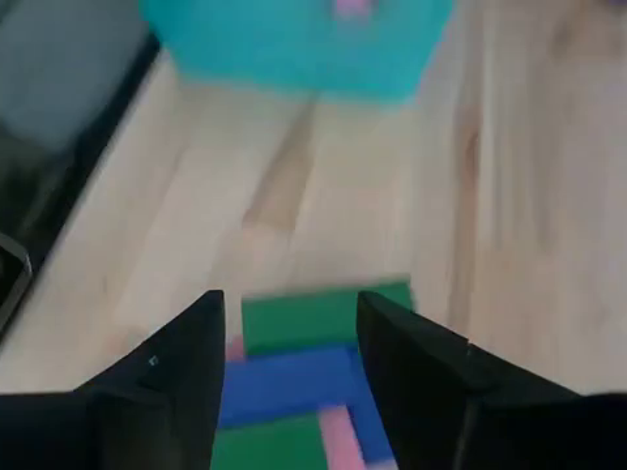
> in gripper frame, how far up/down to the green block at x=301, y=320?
down: 4.2 cm
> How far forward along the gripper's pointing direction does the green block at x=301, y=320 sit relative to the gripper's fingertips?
6.0 cm
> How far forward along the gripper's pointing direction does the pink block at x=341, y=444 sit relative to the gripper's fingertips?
3.1 cm
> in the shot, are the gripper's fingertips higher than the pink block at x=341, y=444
yes
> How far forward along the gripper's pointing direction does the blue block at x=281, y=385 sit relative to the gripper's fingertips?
4.0 cm
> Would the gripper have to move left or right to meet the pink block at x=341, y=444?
right
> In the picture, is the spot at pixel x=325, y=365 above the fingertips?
no
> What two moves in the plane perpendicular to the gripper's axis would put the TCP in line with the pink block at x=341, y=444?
right: 2.0 cm; down: 8.0 cm
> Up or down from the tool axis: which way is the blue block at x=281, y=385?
down
